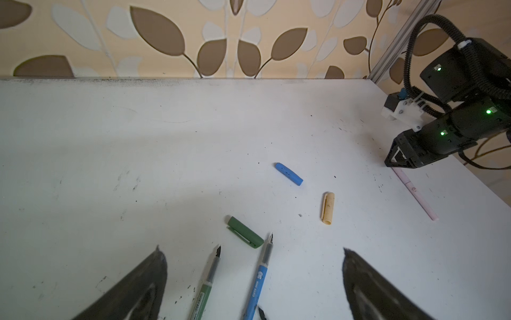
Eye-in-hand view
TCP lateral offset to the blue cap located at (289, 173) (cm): 7 right
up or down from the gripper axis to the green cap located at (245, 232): down
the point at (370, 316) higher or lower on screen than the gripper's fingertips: lower
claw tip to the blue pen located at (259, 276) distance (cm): 16
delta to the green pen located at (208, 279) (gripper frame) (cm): 6 left, 13 down, 7 forward
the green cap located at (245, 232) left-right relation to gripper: left
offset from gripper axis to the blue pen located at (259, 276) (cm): 1 right, 14 down
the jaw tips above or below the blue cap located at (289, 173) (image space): below
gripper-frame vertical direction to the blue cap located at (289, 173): down
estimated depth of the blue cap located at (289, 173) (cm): 33
